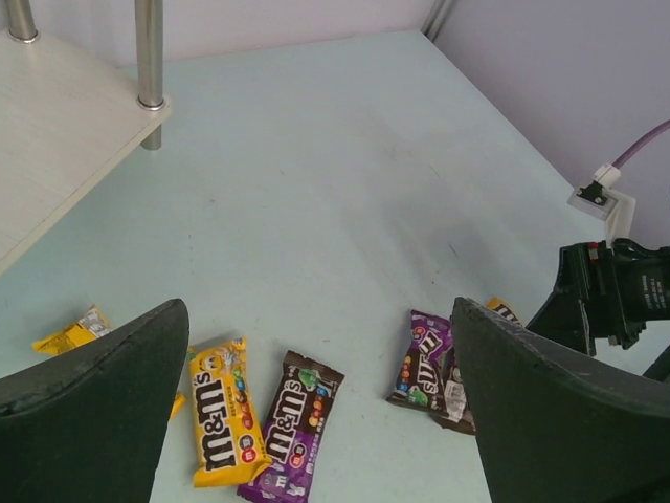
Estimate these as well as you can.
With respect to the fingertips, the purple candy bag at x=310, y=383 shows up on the left side of the frame.
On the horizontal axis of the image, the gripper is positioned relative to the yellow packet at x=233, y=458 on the right.
